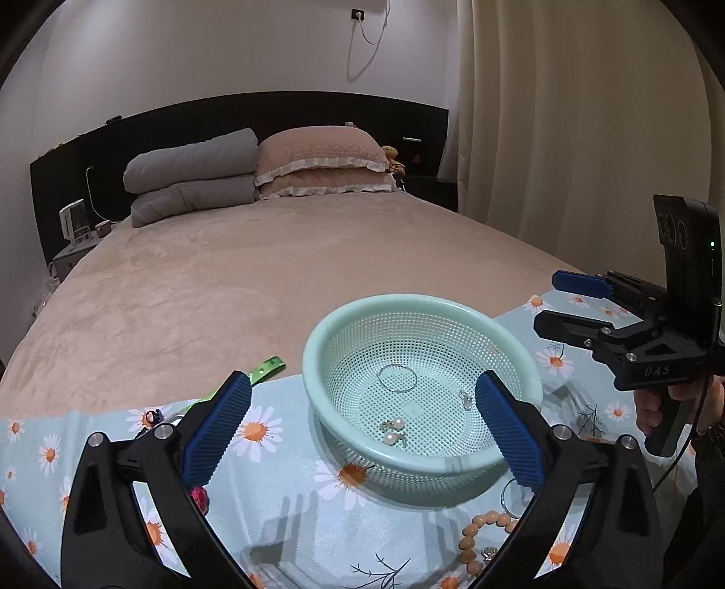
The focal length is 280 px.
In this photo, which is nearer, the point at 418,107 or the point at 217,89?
the point at 217,89

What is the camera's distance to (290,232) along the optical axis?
2.410ft

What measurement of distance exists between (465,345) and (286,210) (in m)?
0.87

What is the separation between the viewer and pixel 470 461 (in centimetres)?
14.1

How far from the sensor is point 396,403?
0.890 feet

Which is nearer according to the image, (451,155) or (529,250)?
(529,250)

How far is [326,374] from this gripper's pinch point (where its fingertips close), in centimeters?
12.1

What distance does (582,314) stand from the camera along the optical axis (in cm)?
40.5

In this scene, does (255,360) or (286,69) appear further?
(286,69)

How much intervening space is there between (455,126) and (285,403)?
2044 millimetres

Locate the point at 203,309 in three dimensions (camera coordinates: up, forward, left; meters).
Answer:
(-0.024, 0.393, 0.253)

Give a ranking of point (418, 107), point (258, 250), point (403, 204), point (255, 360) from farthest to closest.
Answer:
point (418, 107), point (403, 204), point (258, 250), point (255, 360)

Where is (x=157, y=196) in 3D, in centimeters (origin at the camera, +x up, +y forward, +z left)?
(41.7, 90.5, 87.2)

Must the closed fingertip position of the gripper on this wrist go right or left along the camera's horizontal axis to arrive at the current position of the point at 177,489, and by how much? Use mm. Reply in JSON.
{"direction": "left", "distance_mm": 44}

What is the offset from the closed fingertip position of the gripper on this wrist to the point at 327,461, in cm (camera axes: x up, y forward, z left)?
(-10.9, 7.7, 2.9)

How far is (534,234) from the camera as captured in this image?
1241 mm

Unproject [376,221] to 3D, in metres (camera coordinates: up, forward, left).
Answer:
(0.228, 0.851, -0.046)

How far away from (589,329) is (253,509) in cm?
26.9

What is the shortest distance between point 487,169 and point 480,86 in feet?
1.71

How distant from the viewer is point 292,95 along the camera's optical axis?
128.5cm

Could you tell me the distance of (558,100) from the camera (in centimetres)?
84.4

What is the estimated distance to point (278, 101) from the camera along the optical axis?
127.1 centimetres

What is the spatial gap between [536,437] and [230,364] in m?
0.32

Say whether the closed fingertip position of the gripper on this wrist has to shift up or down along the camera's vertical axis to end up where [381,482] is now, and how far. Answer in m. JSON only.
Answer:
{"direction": "down", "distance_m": 0.122}

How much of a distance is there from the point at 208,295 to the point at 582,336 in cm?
50.1

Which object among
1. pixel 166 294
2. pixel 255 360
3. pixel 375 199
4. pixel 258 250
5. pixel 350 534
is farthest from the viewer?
pixel 375 199

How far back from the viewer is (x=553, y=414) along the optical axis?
0.815 feet
